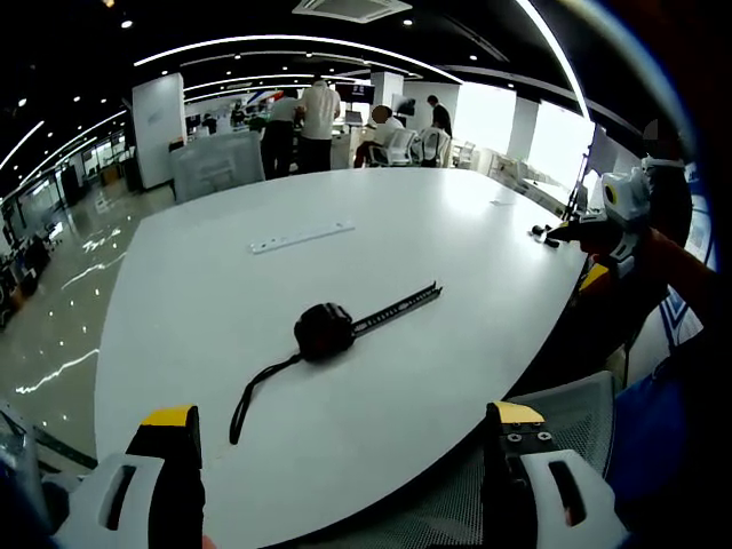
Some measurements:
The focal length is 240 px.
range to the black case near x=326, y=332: 0.340 meters
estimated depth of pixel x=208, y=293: 0.454 meters
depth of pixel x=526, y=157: 2.922 meters
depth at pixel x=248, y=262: 0.535 meters
